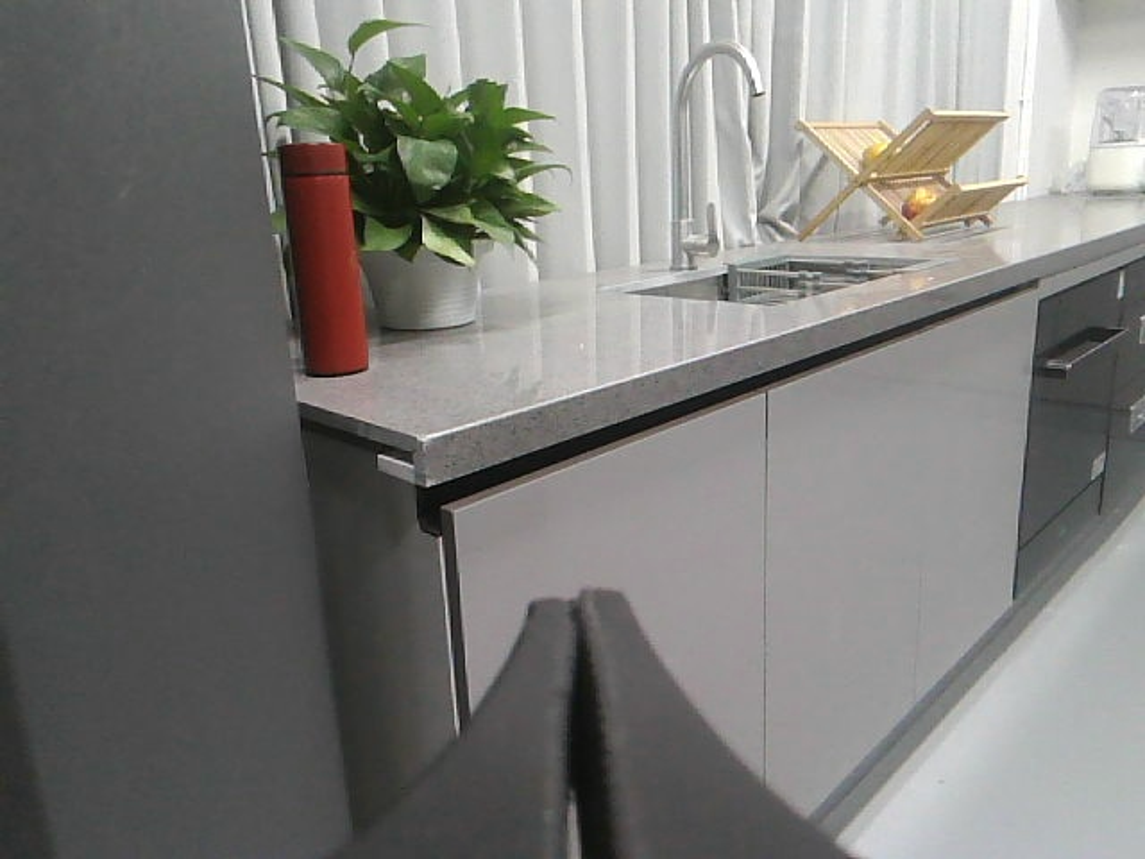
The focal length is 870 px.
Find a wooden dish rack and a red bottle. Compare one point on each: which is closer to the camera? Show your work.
Wooden dish rack: at (902, 169), depth ≈ 207.4 cm
Red bottle: at (326, 260), depth ≈ 83.9 cm
Depths: 83.9 < 207.4
Closer to the camera: red bottle
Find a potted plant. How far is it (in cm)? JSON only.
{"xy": [421, 199], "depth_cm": 98.8}
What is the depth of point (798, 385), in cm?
102.0
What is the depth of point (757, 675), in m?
1.050
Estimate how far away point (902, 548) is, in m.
1.329
